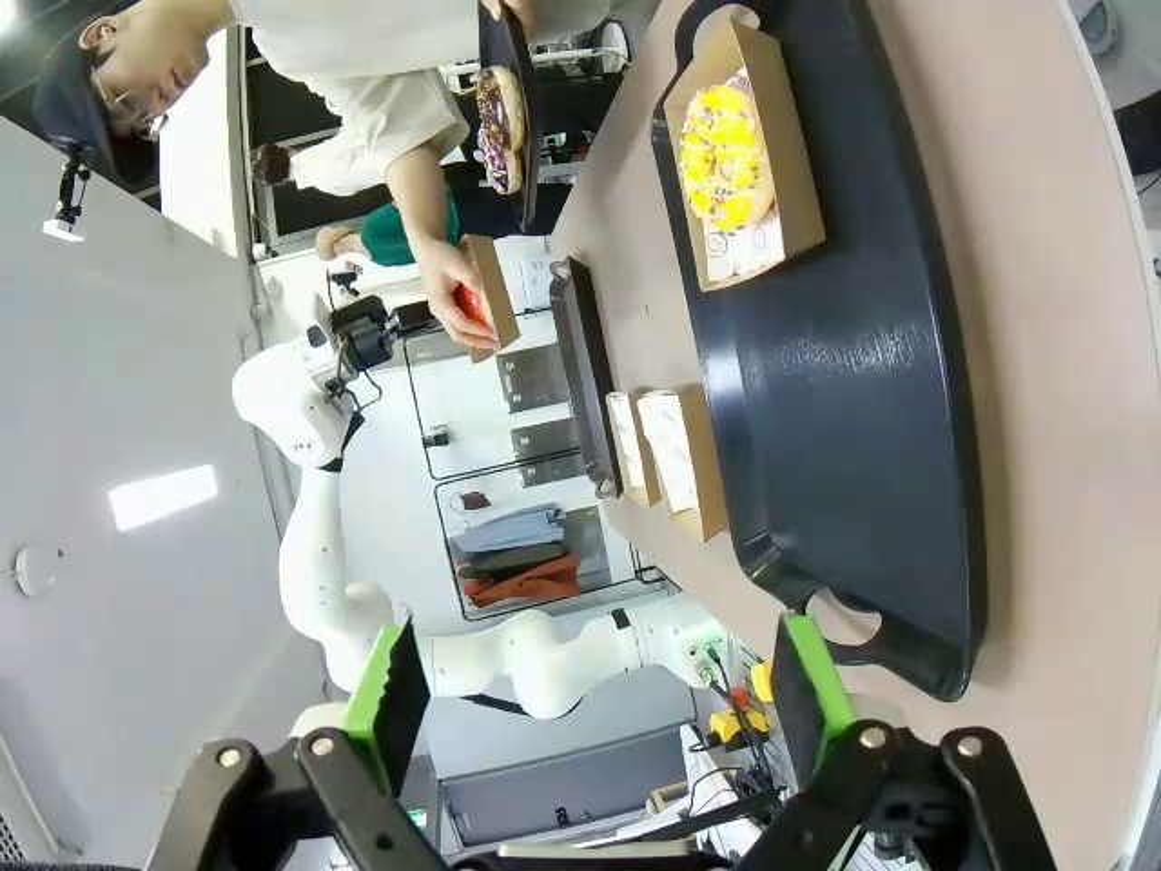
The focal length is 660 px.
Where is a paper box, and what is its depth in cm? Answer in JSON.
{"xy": [675, 416], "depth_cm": 63.4}
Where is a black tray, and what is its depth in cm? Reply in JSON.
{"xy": [837, 380], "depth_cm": 36.4}
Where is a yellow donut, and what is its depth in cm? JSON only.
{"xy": [722, 167], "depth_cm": 36.0}
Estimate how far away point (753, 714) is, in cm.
104.5
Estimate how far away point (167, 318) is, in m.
2.714
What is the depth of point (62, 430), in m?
1.804
